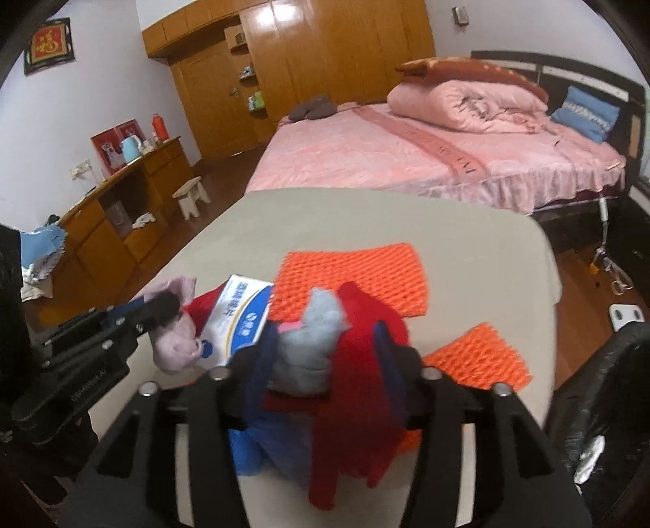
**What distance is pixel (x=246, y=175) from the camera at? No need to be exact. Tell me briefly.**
The distance between the lens and pixel (x=246, y=175) is 2.4 meters.

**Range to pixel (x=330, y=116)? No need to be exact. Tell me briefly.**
Along the camera's viewing axis, pixel (x=330, y=116) is 1.5 meters out.

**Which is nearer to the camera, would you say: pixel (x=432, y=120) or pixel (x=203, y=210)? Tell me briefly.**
Between pixel (x=432, y=120) and pixel (x=203, y=210), the lens is nearest to pixel (x=432, y=120).

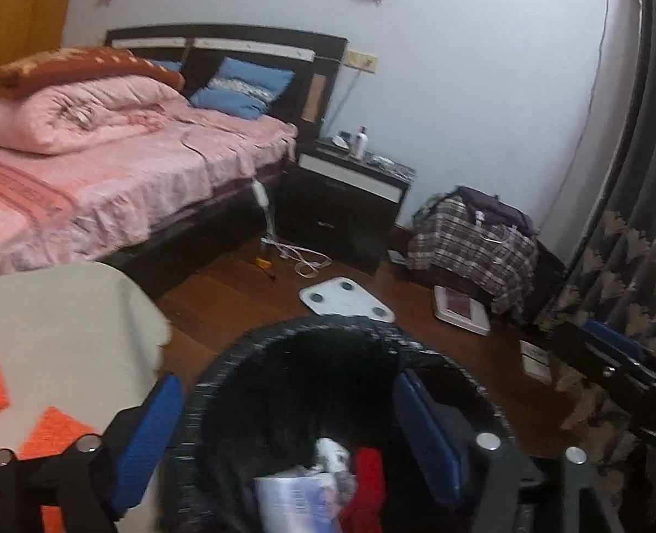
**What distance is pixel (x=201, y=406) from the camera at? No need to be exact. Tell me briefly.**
The distance between the lens and pixel (x=201, y=406) is 0.2 meters.

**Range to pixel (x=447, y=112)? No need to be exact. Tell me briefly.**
Along the camera's viewing axis, pixel (x=447, y=112) is 1.5 meters out.

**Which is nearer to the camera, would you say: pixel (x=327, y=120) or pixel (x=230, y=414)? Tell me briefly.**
Between pixel (x=327, y=120) and pixel (x=230, y=414), the lens is nearest to pixel (x=230, y=414).

